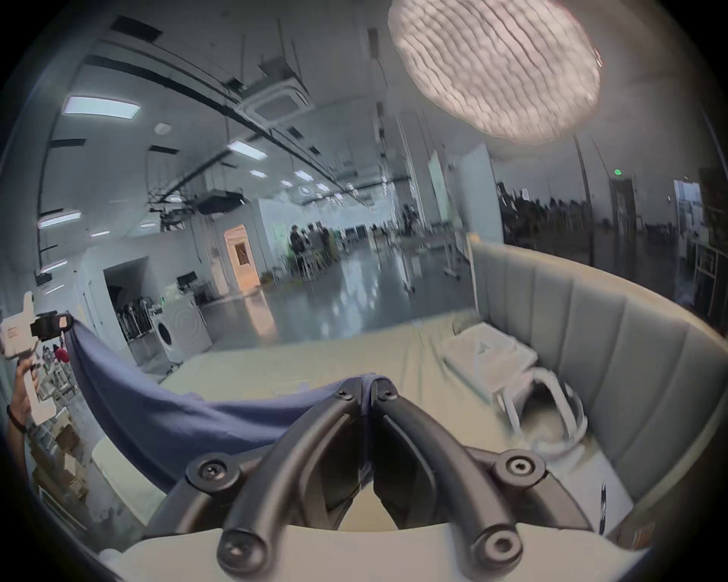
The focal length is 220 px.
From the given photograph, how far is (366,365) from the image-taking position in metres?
0.850

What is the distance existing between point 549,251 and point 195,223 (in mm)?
10077

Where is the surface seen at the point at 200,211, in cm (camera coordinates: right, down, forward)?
(-548.9, -266.8, 557.4)

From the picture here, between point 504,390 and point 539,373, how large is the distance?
0.111 meters

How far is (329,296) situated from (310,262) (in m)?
2.596

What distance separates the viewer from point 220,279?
6.671 m

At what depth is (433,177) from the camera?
3.921m

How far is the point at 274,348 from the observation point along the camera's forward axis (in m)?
1.174

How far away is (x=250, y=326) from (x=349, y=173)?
570.2cm

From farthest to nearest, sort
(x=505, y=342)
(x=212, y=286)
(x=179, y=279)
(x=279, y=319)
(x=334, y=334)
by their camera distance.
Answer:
1. (x=212, y=286)
2. (x=179, y=279)
3. (x=279, y=319)
4. (x=334, y=334)
5. (x=505, y=342)

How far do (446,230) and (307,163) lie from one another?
213.87 inches

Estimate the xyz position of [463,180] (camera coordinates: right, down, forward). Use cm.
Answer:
(160.7, -180.0, 297.3)

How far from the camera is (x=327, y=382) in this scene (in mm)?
795

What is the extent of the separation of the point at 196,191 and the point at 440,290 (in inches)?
315.42

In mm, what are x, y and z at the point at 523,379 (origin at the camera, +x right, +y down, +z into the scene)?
(430, 238, 449)

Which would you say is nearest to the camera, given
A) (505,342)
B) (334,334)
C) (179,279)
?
(505,342)

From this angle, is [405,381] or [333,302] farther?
[333,302]

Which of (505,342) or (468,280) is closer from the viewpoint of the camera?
(505,342)

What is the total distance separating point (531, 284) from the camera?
527 millimetres

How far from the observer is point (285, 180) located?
6.429m

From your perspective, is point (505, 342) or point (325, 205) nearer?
point (505, 342)

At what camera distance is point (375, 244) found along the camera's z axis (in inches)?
267.51

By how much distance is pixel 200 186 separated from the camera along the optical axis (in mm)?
5450
